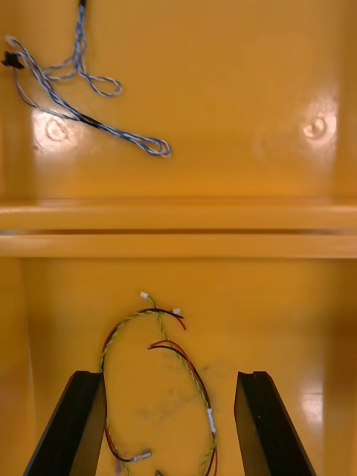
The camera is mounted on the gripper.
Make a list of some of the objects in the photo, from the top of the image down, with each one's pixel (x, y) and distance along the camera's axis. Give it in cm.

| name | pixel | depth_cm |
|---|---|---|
| blue white twisted cable | [154, 146] | 23.7 |
| yellow plastic bin | [248, 228] | 18.2 |

